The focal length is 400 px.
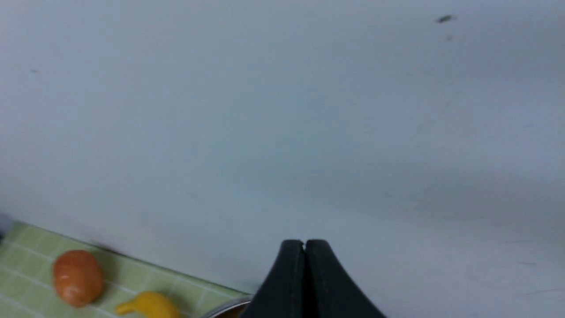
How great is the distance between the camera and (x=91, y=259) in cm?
56.3

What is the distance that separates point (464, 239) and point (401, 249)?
4.6 centimetres

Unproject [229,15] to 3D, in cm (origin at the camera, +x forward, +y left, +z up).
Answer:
(16.3, 2.5, 6.1)

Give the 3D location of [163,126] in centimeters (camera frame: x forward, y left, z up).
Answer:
(25.0, 7.9, 2.5)

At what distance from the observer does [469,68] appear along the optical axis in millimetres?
134

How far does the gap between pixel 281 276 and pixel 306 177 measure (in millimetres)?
140

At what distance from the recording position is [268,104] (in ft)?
0.631

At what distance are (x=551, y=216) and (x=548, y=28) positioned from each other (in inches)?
3.89

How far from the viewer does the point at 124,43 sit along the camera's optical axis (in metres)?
0.201

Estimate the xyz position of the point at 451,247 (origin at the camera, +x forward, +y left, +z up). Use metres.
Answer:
(0.230, -0.092, -0.047)

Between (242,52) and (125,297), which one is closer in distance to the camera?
(242,52)

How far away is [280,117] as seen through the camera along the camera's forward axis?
19.6 centimetres

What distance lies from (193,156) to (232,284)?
273 mm

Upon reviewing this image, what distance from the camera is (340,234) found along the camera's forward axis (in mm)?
271

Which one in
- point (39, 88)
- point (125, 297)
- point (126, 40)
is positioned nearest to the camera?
point (126, 40)

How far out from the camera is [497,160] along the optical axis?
163 mm

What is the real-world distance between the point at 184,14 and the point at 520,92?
134 millimetres

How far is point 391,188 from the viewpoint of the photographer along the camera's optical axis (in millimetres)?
205

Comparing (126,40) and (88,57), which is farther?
(88,57)

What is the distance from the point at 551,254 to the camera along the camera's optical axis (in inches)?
7.93

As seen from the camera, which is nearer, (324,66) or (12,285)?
(324,66)

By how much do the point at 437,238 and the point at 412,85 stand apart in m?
0.113

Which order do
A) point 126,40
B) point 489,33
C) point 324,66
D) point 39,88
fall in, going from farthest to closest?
point 39,88 → point 126,40 → point 324,66 → point 489,33
